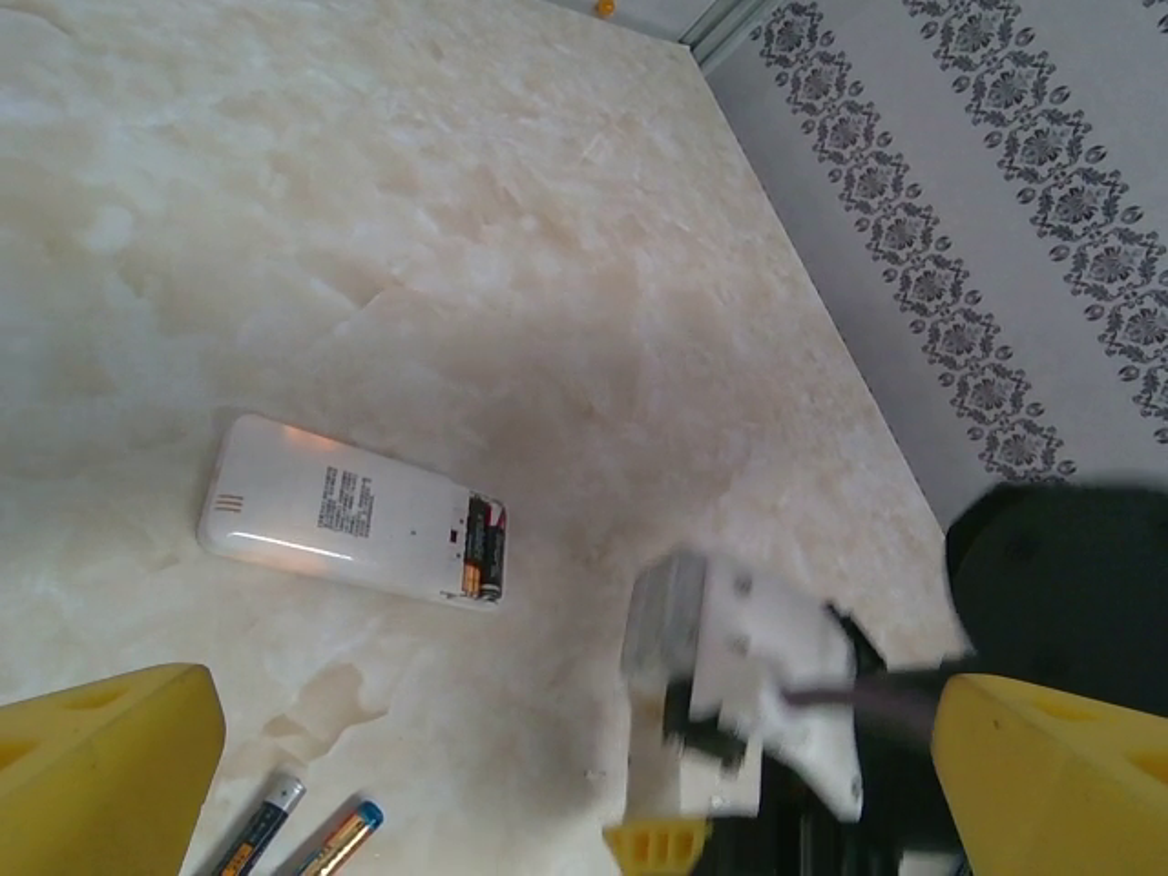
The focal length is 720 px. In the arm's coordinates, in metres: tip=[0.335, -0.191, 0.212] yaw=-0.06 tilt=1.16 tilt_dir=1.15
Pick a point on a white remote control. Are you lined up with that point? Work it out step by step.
White remote control: pixel (338, 530)
Going straight down, the gripper lands at: (177, 813)
Error right in the picture ≈ 0.025 m
Error up in the picture ≈ 0.099 m
Picture right, in the arm's axes = (cos(yaw), sin(yaw)) = (cos(-0.06), sin(-0.06)) = (0.998, -0.060)
Picture up, in the arm's axes = (-sin(yaw), cos(yaw)) = (0.060, 0.998)
Move = error right * picture right + error up * picture up = 0.025 * (0.998, -0.060) + 0.099 * (0.060, 0.998) = (0.031, 0.097) m
Target = tip + move = (0.335, -0.191) + (0.031, 0.097) = (0.366, -0.094) m
Distance to move = sqrt(0.031^2 + 0.097^2) = 0.102 m
Lined up (within 0.02 m)? 0.102 >= 0.02, so no
